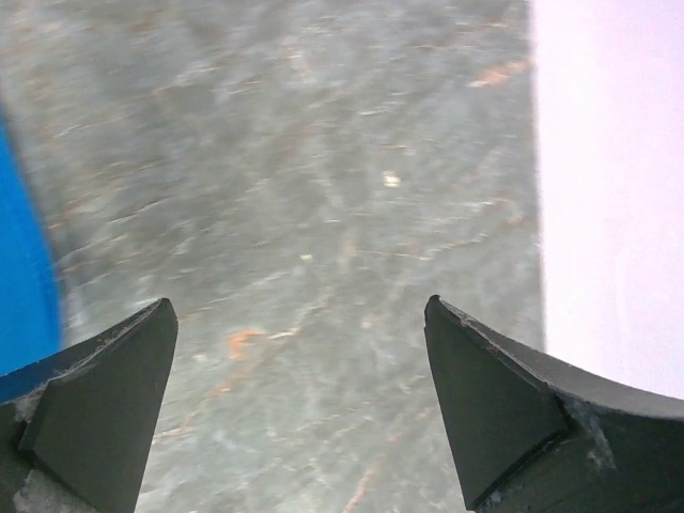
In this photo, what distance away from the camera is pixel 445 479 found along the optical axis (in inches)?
13.16

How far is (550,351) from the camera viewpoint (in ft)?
1.317

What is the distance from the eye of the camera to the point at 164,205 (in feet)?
0.644

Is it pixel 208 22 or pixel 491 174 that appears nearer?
pixel 208 22

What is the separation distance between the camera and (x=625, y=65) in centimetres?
33.2

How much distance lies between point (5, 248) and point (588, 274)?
39.1cm

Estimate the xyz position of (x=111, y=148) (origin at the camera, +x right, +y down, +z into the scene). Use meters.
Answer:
(-0.094, -0.044, 0.181)

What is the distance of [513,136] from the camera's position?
0.340 meters

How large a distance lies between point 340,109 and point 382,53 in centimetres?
4.4

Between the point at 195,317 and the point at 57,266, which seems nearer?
the point at 57,266

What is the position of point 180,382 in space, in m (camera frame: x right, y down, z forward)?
(-0.075, 0.058, 0.209)

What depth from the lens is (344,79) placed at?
247mm

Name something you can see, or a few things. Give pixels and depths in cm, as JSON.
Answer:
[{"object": "white wall panel", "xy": [646, 192], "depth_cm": 34.1}]

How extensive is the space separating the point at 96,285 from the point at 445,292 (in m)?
0.214

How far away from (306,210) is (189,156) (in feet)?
0.218

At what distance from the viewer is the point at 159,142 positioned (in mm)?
192

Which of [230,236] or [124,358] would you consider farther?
[230,236]

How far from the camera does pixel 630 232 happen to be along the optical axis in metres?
0.355
